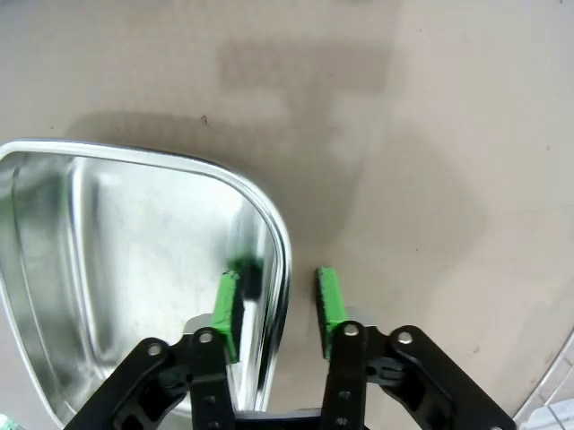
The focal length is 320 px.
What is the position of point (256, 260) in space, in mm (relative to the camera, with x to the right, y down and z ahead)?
(-15, 18, 152)

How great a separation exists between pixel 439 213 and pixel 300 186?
0.066m

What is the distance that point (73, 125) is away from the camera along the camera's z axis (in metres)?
0.136

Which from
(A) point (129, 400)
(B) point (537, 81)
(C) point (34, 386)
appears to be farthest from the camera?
(C) point (34, 386)

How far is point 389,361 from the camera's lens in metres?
0.094

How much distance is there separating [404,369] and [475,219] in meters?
0.088

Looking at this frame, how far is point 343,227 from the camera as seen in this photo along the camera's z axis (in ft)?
0.477

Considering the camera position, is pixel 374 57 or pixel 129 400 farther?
pixel 374 57

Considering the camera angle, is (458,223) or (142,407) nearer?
(142,407)

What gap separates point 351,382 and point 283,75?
11.5 cm

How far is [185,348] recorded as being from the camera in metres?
0.100

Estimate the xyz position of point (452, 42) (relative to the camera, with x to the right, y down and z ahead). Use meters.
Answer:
(0.073, -0.079, 0.115)

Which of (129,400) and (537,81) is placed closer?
(129,400)

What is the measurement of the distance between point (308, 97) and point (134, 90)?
79mm

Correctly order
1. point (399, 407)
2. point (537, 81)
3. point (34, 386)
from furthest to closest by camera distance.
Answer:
point (34, 386), point (399, 407), point (537, 81)

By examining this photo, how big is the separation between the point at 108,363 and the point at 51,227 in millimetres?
100

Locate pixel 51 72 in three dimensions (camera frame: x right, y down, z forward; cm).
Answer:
(-12.5, -8.0, 12.6)

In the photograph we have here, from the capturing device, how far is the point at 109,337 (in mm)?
178

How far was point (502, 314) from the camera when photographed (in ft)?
0.514

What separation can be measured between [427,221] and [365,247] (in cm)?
3.2

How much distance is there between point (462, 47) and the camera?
0.115 m

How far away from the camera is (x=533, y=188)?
0.133 meters

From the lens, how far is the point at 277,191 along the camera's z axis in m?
0.142
